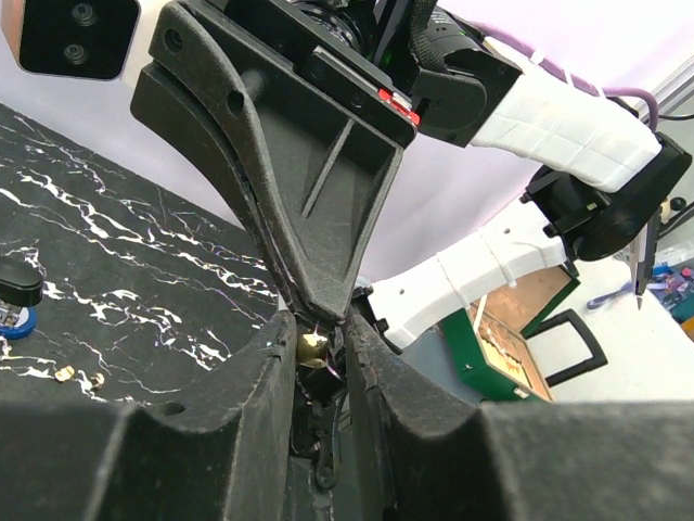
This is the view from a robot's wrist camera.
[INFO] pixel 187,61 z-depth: 6 inches.
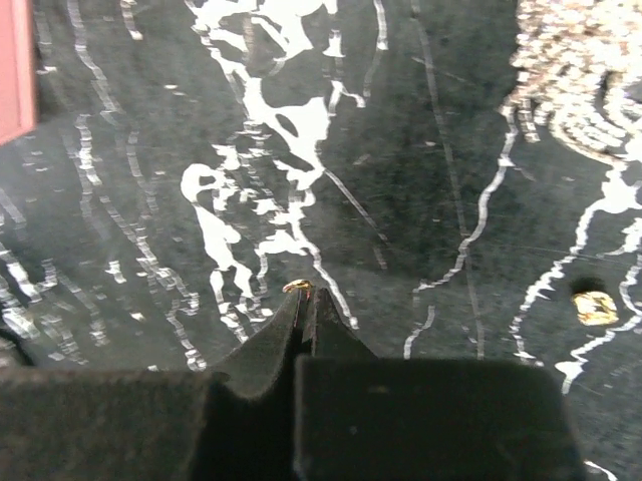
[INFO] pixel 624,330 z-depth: 5 inches.
